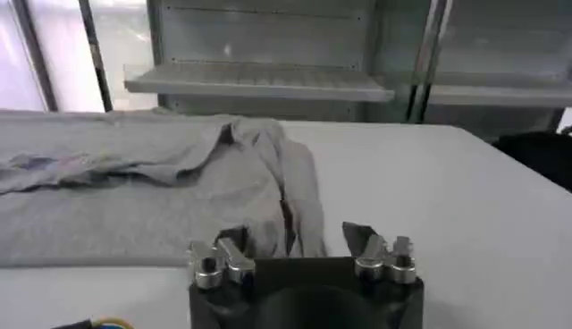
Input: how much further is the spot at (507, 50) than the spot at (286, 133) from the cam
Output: The spot at (507, 50) is farther by 87.2 cm.
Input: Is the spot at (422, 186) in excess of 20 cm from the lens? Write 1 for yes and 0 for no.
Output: 1
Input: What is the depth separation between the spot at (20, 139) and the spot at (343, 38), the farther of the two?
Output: It's 89.4 cm deeper.
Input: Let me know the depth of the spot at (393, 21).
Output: The camera is 107.5 cm from the spot at (393, 21).
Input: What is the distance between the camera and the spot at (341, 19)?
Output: Around 124.4 cm.
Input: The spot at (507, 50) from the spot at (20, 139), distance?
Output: I get 170.3 cm.
